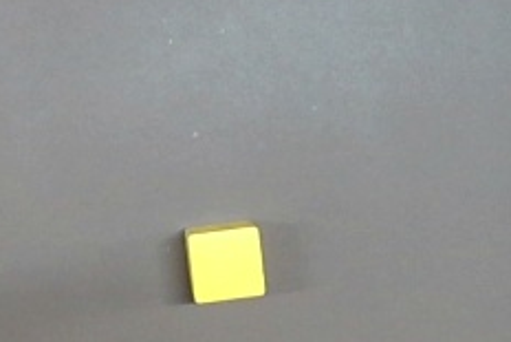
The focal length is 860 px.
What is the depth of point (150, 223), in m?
0.640
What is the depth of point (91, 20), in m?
0.612
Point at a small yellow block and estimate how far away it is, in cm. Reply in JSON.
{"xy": [225, 270], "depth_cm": 61.4}
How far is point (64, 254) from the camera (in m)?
0.643
